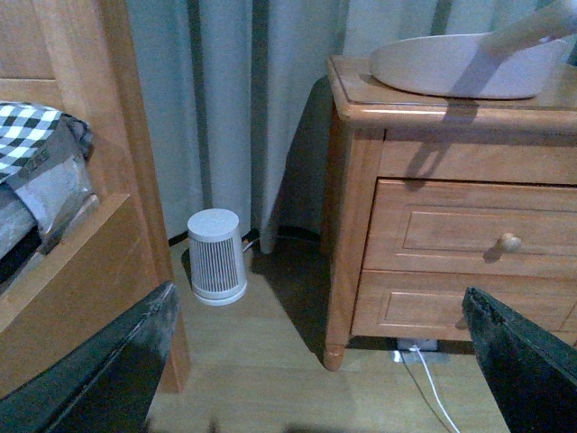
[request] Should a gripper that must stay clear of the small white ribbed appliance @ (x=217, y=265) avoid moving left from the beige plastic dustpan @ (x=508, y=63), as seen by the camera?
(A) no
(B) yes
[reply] B
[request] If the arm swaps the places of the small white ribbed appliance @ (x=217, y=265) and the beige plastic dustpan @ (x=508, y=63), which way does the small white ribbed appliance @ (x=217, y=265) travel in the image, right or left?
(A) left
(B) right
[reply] B
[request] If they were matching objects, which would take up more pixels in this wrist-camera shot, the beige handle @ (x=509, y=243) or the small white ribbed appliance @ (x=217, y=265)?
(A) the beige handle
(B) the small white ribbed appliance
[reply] A
